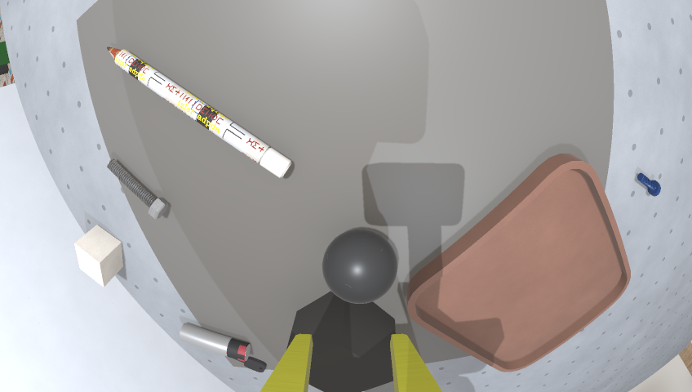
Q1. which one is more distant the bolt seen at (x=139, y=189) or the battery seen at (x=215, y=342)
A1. The battery.

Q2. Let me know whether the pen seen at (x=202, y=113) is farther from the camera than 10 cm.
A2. Yes.

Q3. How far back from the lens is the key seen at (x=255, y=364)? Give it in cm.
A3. 23.5 cm.

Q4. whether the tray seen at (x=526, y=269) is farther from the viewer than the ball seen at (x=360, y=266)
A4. Yes.

